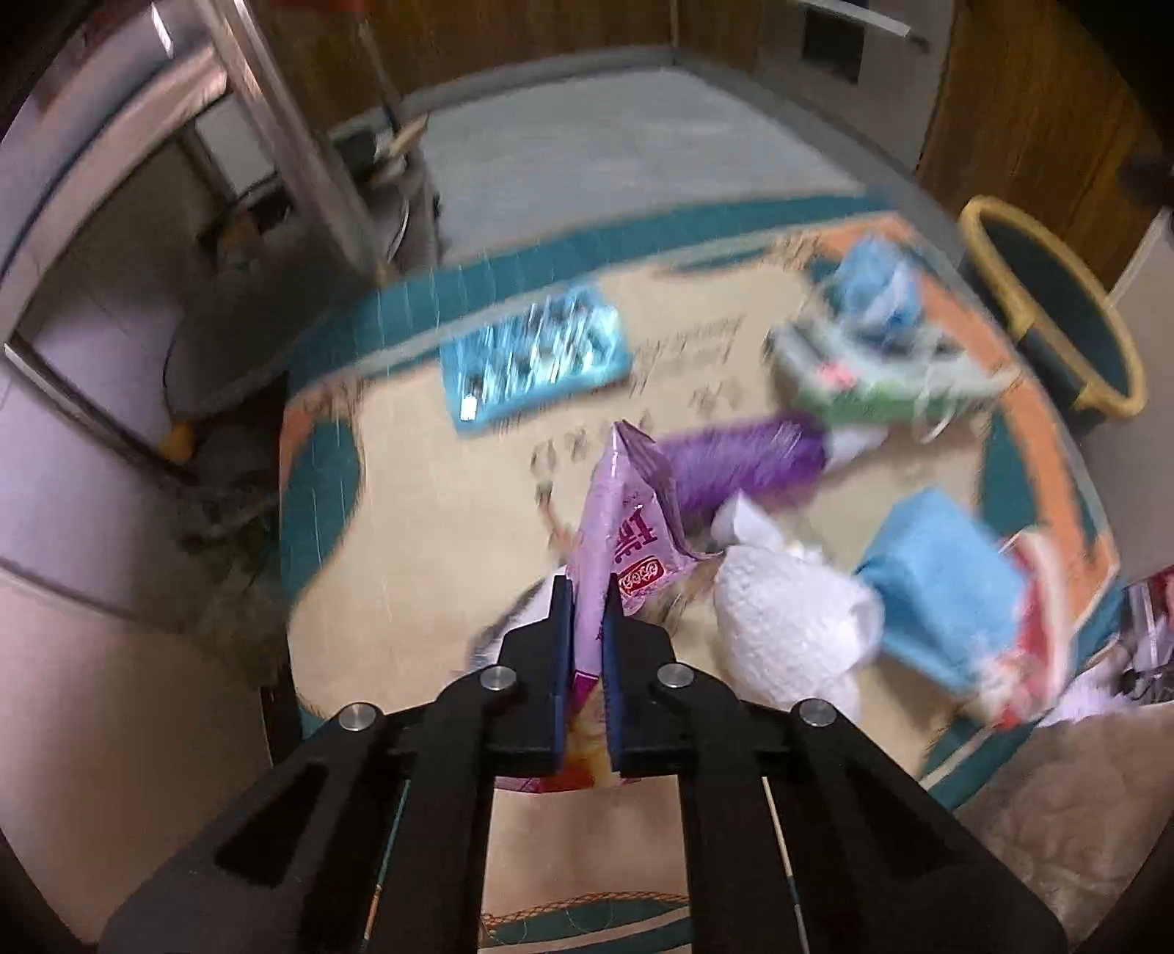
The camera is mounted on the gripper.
Prompt: As the image shows it, is the blister pack left or right of the blue mask?
(A) right
(B) left
Response: B

Prompt: When the pink wrapper is moved to the blister pack, is the motion up or down in the image?
(A) down
(B) up
Response: B

Prompt: To bring the blue mask to the pink wrapper, is the motion to the right or to the left in the image?
(A) right
(B) left
Response: B

Prompt: The purple tube is fixed in place; which horizontal direction should the blue mask be shifted to reach it?
(A) right
(B) left
Response: B

Prompt: Which side of the image would the white tissue move toward on its way to the blister pack, the left or the right?
(A) left
(B) right
Response: A

Prompt: If someone dragged the blister pack to the pink wrapper, would that drag bring the object closer to the camera or farther from it?
(A) farther
(B) closer
Response: B

Prompt: To be placed on the blue mask, does the blister pack have to go down or up in the frame?
(A) up
(B) down
Response: B

